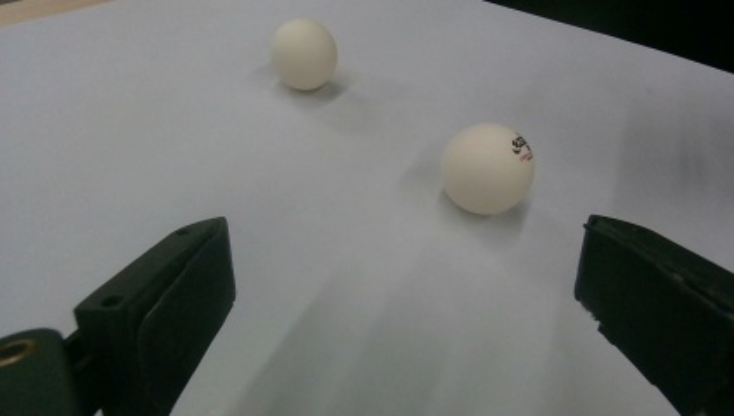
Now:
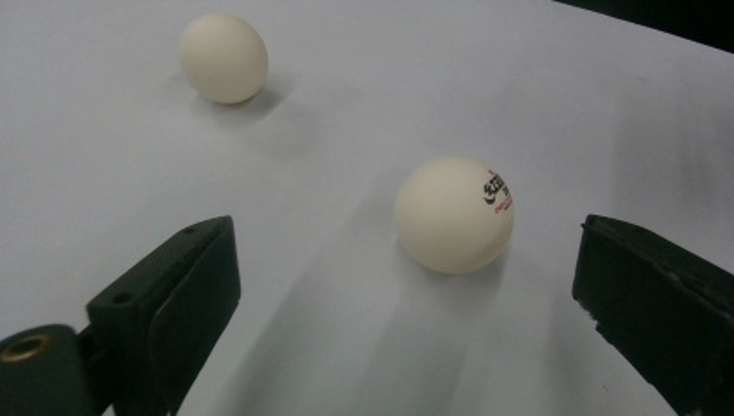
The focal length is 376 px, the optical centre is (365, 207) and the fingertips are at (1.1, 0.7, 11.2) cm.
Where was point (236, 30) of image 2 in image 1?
[316, 33]
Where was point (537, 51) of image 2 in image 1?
[558, 64]
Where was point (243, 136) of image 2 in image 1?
[312, 116]
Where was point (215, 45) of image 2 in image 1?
[300, 42]
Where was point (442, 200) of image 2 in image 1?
[480, 151]
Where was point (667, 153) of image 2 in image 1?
[668, 149]
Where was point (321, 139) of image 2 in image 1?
[377, 120]
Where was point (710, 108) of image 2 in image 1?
[709, 116]
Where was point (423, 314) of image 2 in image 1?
[453, 254]
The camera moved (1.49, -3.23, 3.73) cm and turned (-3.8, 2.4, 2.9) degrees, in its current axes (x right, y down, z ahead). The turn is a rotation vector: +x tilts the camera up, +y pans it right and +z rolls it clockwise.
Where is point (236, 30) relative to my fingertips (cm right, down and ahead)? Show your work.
Match in image 1: (316, 33)
Lens distortion: small
Corrected for the turn = (316, 33) rotated by (3.8, -2.4, -2.9) degrees = (288, 4)
Parallax in x = 288 - 236 = 52 px
Pixels from centre = 288 - 365 = -77 px
Depth = (focal length * move right - pixels from centre * move ahead) / parallax = (376 * 1.49 - (-77) * 3.73) / 52 = (560.24 - (-287.21)) / 52 = 847.45 / 52 = 16.3 cm
Right of the camera = (x - centre x) * depth / focal length = (236 - 365) * 16.3 / 376 = -5.6 cm
Down from the camera = (y - centre y) * depth / focal length = (30 - 207) * 16.3 / 376 = -7.7 cm
From the fingertips = (right, down, depth) - fingertips = (-5.6, -7.7, 16.3) - (1.1, 0.7, 11.2) = (-6.7, -8.4, 5.1) cm
Between the fingers? no
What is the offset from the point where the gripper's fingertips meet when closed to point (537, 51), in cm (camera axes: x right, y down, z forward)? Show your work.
Match in image 1: (558, 64)
Lens distortion: small
Corrected for the turn = (558, 64) rotated by (3.8, -2.4, -2.9) degrees = (536, 29)
Parallax in y = 29 - 51 = -22 px
Pixels from centre = 29 - 207 = -178 px
Depth = (focal length * move down - pixels from centre * move ahead) / parallax = (376 * (-3.23) - (-178) * 3.73) / (-22) = (-1214.48 - (-663.94)) / (-22) = -550.54 / (-22) = 25.0 cm
Right of the camera: about 11.6 cm
Down from the camera: about -10.5 cm
From the fingertips = (right, down, depth) - fingertips = (11.6, -10.5, 25.0) - (1.1, 0.7, 11.2) = (10.5, -11.2, 13.8) cm
Between the fingers? no
